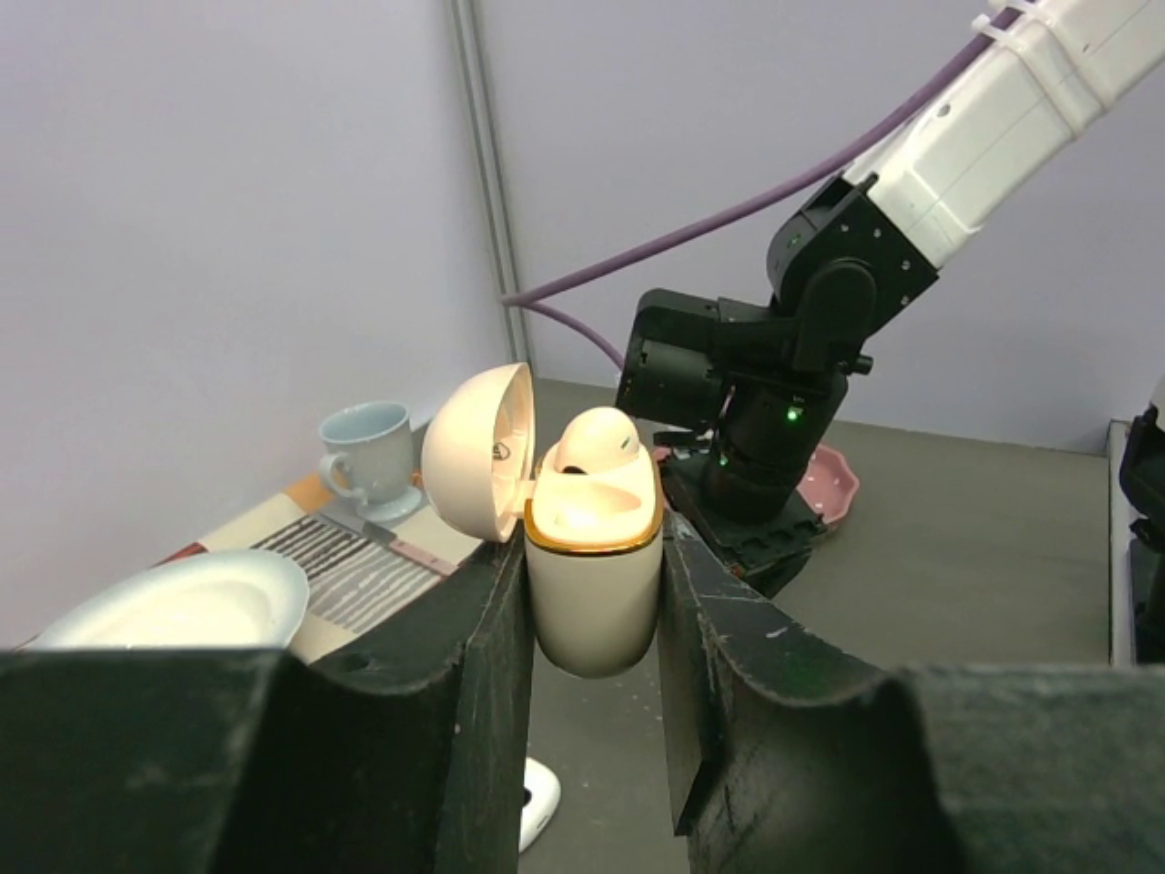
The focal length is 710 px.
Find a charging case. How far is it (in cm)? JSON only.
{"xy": [592, 527], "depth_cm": 11.0}
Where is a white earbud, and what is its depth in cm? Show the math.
Position in the image: (601, 441)
Endpoints: (561, 441), (638, 441)
Size in the image = 638 - 561 = 77 px
Actual size ~ 1.4 cm
Depth = focal length * actual size / size in the image = 710 * 1.4 / 77 = 12.9 cm
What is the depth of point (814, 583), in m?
0.54
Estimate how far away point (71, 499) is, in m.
0.59
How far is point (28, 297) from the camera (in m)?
0.55
